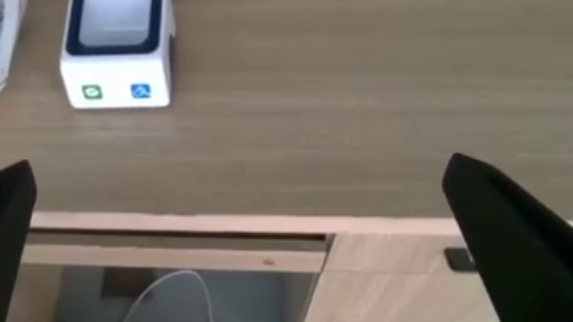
> which is deeper the point at (476,23) or the point at (59,297)
[A] the point at (476,23) [B] the point at (59,297)
[B]
> Say how far the point at (88,219) is from the point at (335,145).
[A] 2.2 cm [B] 10.5 cm [C] 23.0 cm [D] 4.8 cm
[C]
> Tell me the distance from the viewpoint to the point at (335,145).
[A] 31.0 cm [B] 48.7 cm [C] 76.6 cm
[B]
> What distance is the point at (379,47) from the camera at?
[A] 92.2 cm [B] 56.3 cm
[B]
